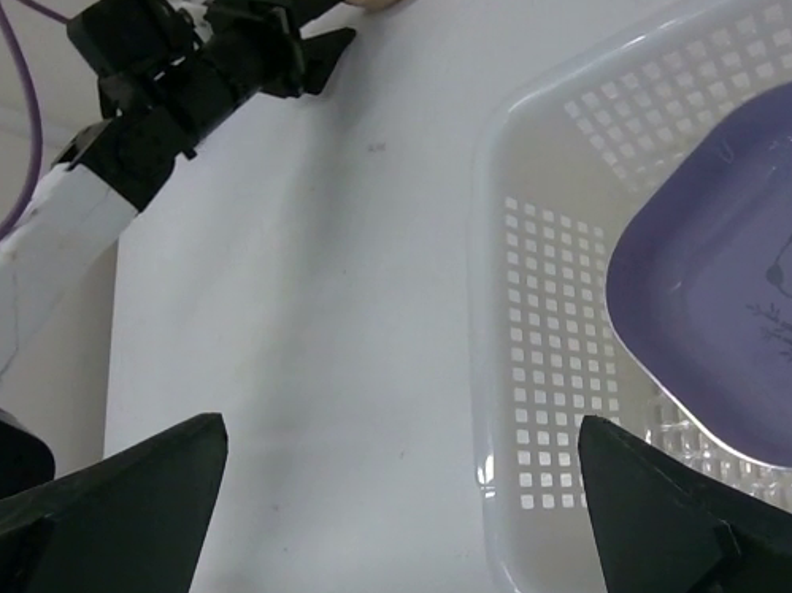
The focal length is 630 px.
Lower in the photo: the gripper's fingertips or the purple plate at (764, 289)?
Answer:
The gripper's fingertips.
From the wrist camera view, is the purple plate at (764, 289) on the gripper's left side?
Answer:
No.
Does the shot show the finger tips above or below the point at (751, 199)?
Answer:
Below.
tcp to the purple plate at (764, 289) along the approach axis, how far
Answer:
122 mm.
